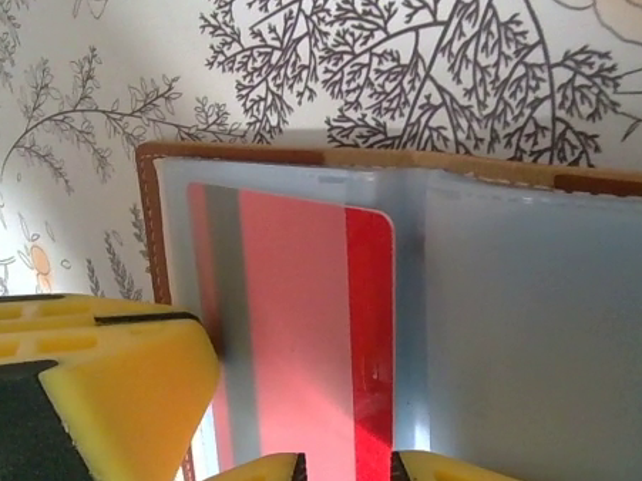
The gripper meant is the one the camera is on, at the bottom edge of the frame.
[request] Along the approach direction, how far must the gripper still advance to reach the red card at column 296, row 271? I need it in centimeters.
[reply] About 2.4 centimeters, forward only.
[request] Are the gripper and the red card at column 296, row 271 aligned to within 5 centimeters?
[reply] yep
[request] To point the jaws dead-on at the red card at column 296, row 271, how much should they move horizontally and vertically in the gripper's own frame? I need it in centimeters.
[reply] Go 1.0 centimeters to the left and 2.7 centimeters up.
